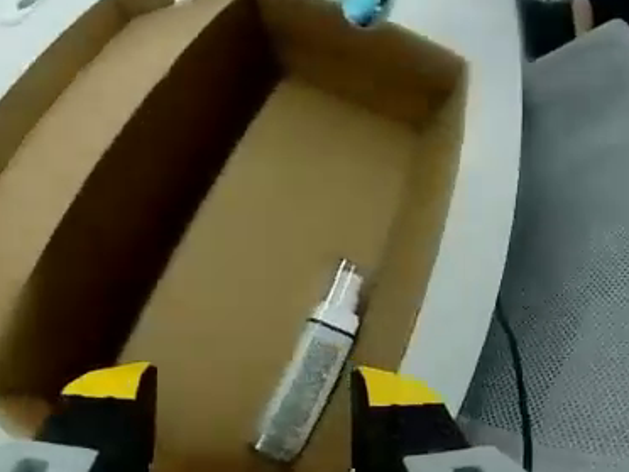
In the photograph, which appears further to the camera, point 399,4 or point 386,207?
point 399,4

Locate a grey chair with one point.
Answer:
[619, 273]

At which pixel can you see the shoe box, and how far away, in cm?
[205,256], 21.9 cm

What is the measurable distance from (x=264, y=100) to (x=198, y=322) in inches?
6.77

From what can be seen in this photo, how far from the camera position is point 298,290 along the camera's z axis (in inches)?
8.79

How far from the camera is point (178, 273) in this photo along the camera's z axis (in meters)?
0.21

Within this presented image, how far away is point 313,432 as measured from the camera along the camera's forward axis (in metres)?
0.18

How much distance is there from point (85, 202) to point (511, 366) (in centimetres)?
29.2

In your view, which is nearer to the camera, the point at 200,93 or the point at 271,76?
the point at 200,93

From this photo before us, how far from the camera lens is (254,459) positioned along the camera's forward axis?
186 mm

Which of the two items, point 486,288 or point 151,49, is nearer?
point 151,49

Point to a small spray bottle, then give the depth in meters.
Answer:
[311,366], 0.183 meters

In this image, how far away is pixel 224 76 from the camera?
0.21 metres

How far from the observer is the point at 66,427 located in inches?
2.33

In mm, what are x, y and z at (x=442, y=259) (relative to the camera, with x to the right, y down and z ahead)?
(94, 18, 251)

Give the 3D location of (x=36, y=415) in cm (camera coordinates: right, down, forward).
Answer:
(-12.5, 9.0, 11.5)

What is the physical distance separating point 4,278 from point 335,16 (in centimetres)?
24.4

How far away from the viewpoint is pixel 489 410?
0.21 meters

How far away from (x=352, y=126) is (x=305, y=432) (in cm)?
21.5

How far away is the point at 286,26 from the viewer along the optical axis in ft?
0.72
